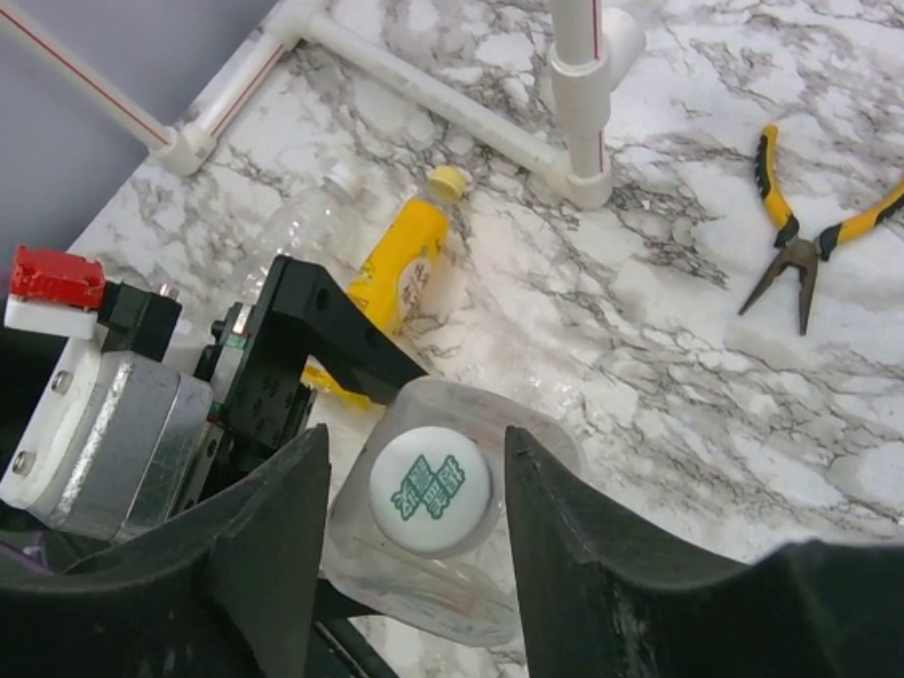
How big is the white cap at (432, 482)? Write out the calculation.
Actual size ~ 2.9 cm
Opposite edges: (400, 547), (457, 433)
Size in the image = sqrt((457 - 400)**2 + (547 - 433)**2) = 127 px
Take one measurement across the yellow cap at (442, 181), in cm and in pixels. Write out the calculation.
Actual size ~ 3.3 cm
Opposite edges: (428, 176), (465, 191)
Size in the image = sqrt((465 - 428)**2 + (191 - 176)**2) = 40 px
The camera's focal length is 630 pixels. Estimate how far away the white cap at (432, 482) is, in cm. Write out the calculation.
Depth = focal length * actual size / size in the image = 630 * 2.9 / 127 = 14.4 cm
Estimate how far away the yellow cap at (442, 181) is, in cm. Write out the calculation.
Depth = focal length * actual size / size in the image = 630 * 3.3 / 40 = 52.0 cm
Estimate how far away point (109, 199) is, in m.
0.71
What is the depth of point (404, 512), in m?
0.14
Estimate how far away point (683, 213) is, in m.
0.49
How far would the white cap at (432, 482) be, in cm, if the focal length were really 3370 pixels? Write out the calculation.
Depth = focal length * actual size / size in the image = 3370 * 2.9 / 127 = 77.0 cm
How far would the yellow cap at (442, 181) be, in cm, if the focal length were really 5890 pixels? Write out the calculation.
Depth = focal length * actual size / size in the image = 5890 * 3.3 / 40 = 485.9 cm
